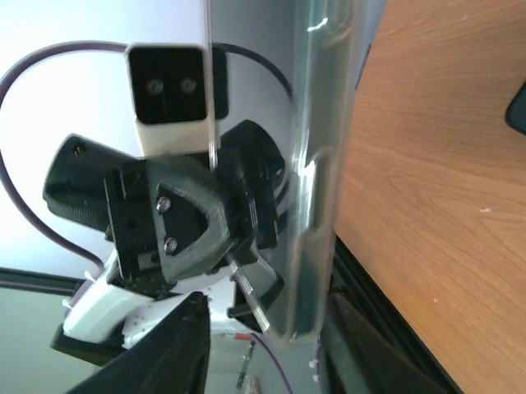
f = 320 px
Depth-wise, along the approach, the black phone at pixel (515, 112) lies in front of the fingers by 17.7 cm.
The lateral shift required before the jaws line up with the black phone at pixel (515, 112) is 18.9 cm to the right.
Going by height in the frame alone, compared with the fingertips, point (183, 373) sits lower.
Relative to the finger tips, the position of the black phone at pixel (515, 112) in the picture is higher.
